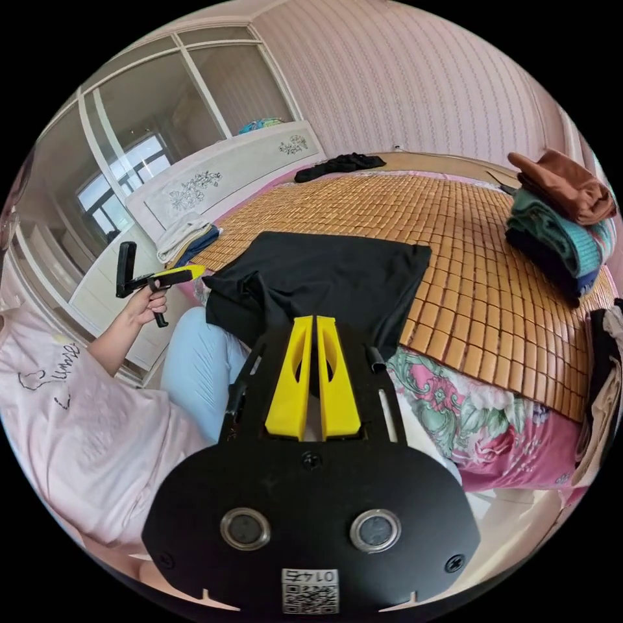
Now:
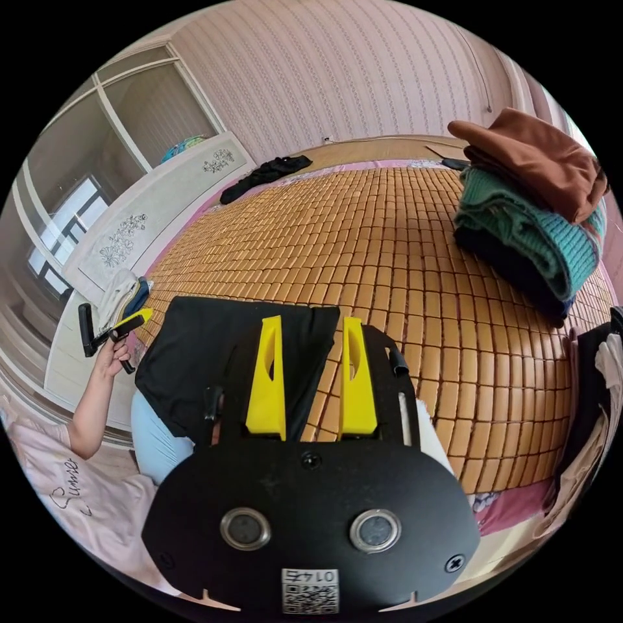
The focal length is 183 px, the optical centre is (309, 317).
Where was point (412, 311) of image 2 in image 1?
[478, 267]
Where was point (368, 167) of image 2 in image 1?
[439, 177]
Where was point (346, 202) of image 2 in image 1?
[423, 197]
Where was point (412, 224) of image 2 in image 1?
[475, 221]
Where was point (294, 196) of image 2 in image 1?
[375, 185]
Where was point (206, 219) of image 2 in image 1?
[280, 191]
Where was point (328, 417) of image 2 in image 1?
[424, 318]
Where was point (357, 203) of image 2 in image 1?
[432, 199]
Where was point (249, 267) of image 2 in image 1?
[340, 223]
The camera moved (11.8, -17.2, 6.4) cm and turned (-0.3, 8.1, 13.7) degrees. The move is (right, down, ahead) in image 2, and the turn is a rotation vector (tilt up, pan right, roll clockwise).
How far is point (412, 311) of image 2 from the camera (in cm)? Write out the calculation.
Match in image 1: (478, 267)
Lens distortion: too large to triangulate
Depth by eye ≈ 25.8 cm
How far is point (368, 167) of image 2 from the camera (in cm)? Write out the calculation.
Match in image 1: (439, 177)
Lens distortion: too large to triangulate
Depth by eye ≈ 63.4 cm
